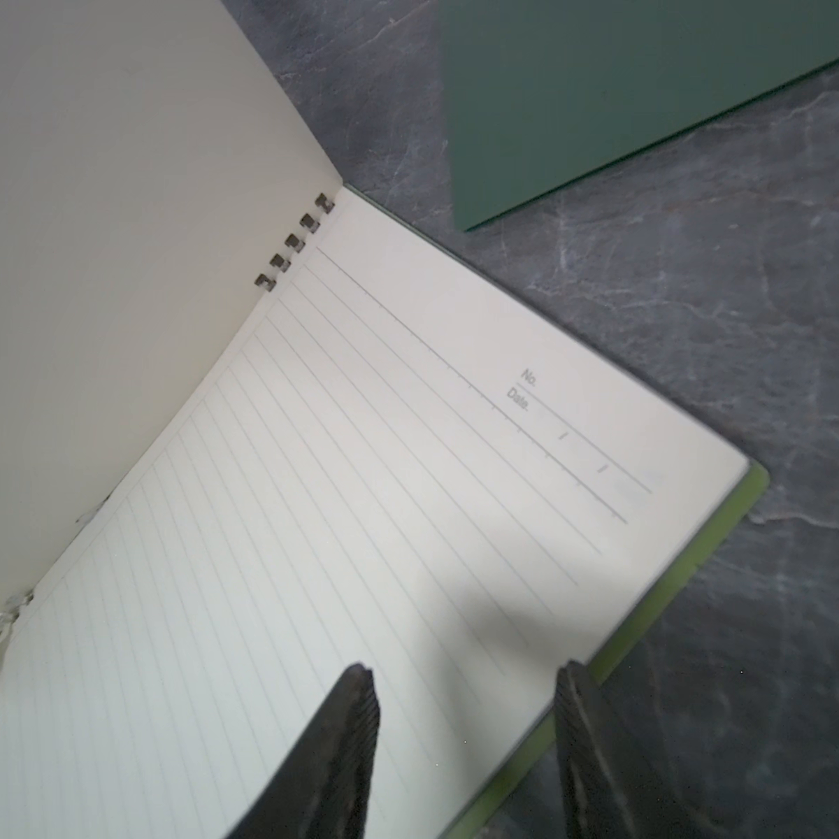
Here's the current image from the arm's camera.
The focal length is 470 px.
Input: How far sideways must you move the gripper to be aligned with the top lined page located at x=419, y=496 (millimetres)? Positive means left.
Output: 13
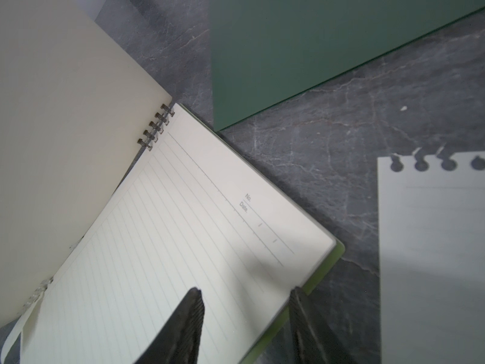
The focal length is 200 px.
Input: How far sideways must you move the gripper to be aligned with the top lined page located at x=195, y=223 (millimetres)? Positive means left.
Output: 36
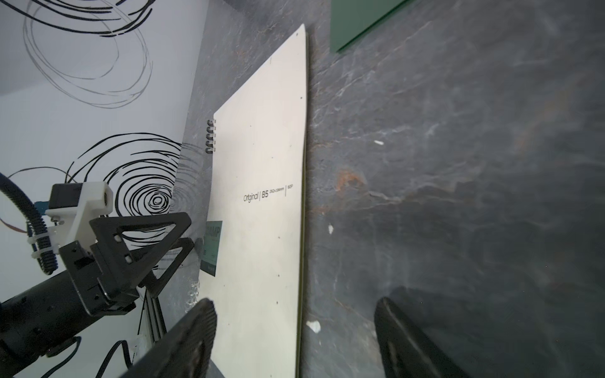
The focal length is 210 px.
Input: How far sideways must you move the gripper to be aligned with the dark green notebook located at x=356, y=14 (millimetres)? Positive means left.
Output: -37
